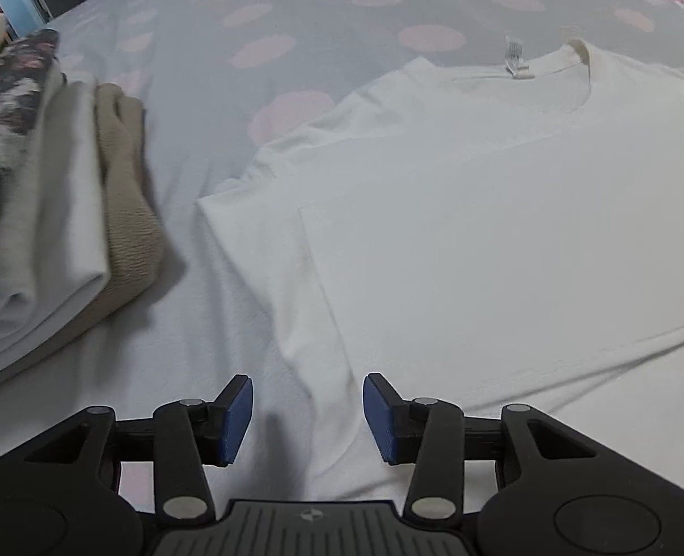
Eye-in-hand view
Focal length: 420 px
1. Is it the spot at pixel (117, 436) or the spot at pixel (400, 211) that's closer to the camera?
The spot at pixel (117, 436)
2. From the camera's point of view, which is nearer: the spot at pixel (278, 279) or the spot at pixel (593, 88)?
The spot at pixel (278, 279)
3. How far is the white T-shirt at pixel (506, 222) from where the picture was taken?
About 23.6 centimetres
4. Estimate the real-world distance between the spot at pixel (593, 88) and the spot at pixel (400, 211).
About 24.1 centimetres
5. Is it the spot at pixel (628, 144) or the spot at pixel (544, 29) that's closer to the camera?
The spot at pixel (628, 144)
